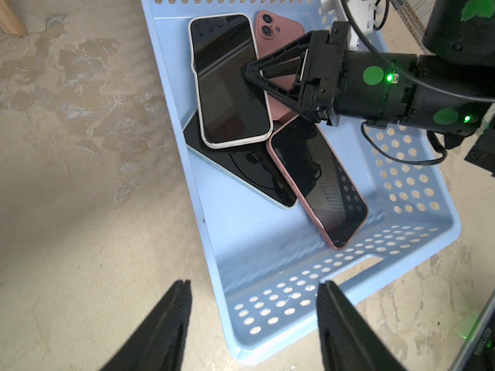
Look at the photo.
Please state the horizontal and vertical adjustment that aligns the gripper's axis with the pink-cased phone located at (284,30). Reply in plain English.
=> In the gripper's own frame, pointing the fingers straight at the pink-cased phone located at (284,30) calls for a shift of 3.6 cm to the right and 9.2 cm up.
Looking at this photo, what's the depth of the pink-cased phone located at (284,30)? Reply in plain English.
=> Roughly 31.3 cm from the viewpoint.
